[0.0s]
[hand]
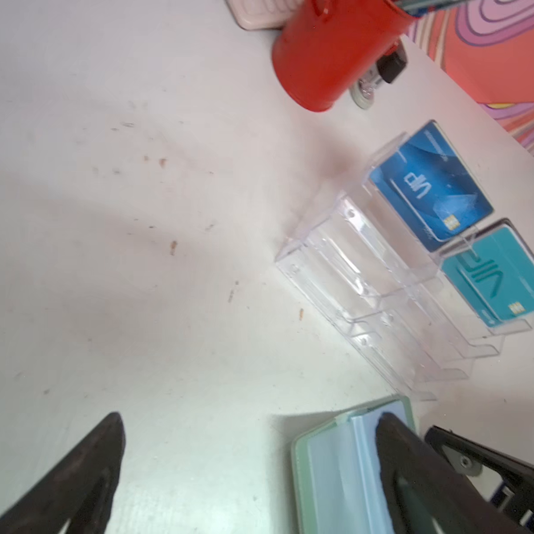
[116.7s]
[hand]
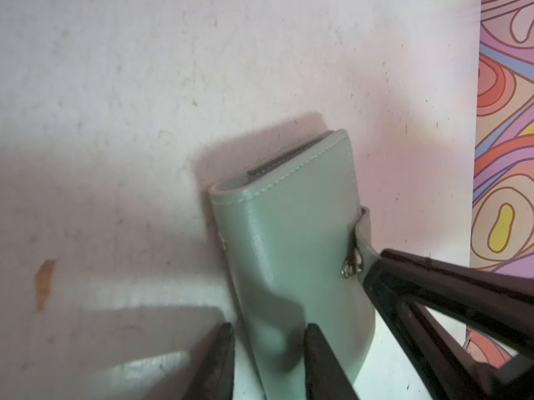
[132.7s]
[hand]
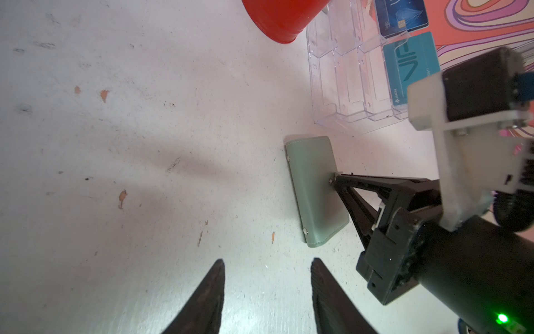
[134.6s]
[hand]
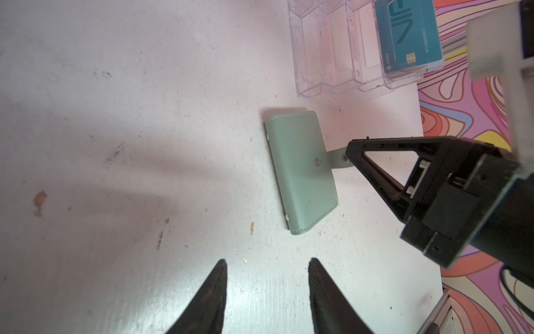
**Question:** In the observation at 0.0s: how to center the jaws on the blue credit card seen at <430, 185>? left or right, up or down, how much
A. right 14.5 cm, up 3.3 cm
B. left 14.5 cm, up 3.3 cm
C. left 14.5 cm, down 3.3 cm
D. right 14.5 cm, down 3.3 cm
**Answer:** A

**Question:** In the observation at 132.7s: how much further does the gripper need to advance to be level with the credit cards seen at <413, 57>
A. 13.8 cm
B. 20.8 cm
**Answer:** B

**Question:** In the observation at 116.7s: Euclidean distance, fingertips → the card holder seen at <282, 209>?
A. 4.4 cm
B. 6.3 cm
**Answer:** A

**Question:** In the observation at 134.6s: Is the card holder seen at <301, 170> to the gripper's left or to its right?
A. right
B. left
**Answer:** A

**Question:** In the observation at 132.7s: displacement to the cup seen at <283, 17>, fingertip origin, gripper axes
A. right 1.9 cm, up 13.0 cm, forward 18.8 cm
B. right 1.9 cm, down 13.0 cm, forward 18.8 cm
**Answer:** A

